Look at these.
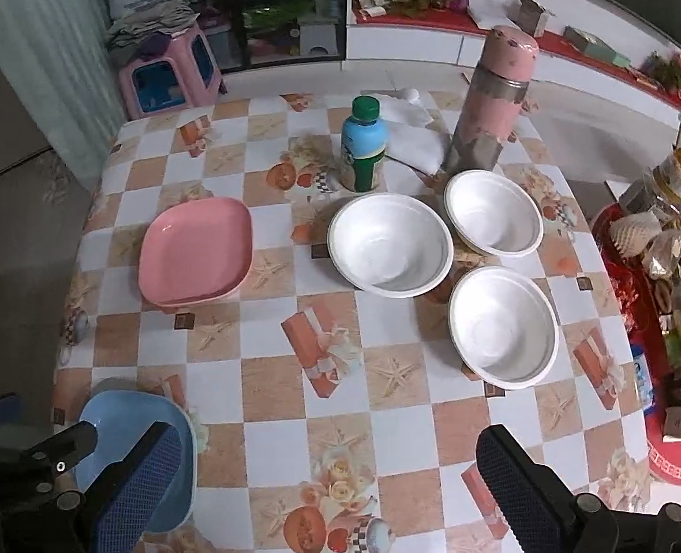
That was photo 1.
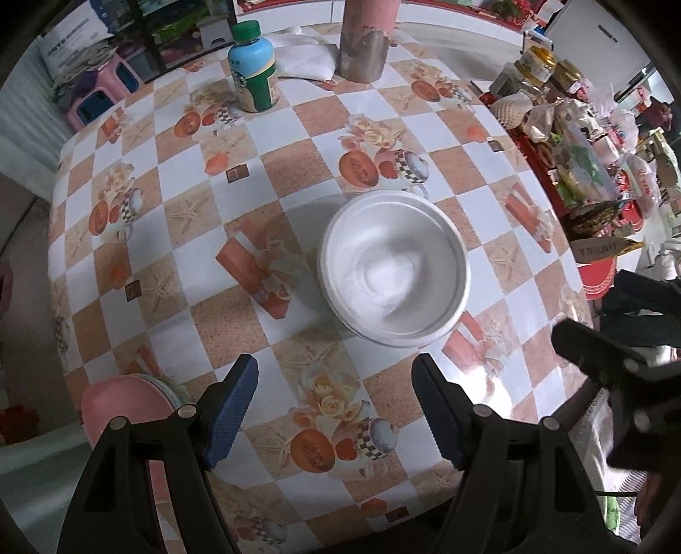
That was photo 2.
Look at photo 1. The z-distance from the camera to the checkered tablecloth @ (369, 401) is 32.6 cm.
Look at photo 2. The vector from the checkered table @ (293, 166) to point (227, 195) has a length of 7.7 cm.
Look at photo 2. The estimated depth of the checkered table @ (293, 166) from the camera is 25.4 cm.
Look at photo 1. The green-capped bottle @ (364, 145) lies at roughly 37.2 cm from the camera.
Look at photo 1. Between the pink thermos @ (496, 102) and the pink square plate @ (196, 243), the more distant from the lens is the pink square plate.
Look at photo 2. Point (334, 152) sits 26.0 cm from the camera.
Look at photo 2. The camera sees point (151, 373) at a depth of 21.2 cm.
